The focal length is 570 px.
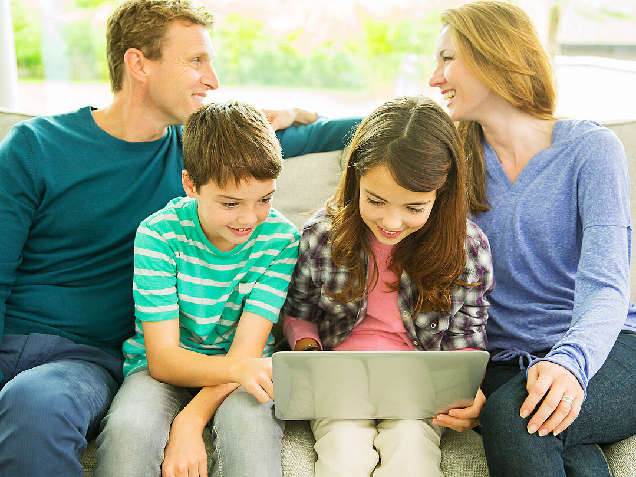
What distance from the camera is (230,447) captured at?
1.13 meters

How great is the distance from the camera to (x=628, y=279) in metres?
1.30

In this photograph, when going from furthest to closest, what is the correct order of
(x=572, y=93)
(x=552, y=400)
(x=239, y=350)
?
(x=572, y=93) → (x=239, y=350) → (x=552, y=400)

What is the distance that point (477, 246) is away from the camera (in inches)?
53.6

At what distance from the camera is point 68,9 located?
3.05 metres

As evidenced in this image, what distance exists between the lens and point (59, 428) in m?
1.09

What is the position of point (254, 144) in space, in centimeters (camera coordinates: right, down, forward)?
(-14, -20, 123)

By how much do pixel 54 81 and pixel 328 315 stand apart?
244 cm

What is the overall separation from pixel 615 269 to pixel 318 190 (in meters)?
0.84

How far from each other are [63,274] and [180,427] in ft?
1.82

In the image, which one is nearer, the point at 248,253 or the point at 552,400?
the point at 552,400

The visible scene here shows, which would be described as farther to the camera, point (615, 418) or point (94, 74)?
point (94, 74)

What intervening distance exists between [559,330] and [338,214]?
1.97 feet

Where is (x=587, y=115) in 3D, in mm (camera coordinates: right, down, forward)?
(1470, -671, 3122)

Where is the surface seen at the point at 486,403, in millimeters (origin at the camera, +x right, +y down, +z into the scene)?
(352, 345, 1197)

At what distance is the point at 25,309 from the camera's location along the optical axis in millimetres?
1434

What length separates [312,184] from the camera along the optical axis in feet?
5.70

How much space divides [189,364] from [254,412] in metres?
0.18

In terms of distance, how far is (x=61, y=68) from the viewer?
10.2 ft

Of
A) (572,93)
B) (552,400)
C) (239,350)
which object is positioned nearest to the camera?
(552,400)

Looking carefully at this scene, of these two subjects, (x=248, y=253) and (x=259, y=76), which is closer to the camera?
(x=248, y=253)

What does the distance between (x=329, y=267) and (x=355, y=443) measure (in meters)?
0.40

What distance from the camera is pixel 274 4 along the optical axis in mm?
3123
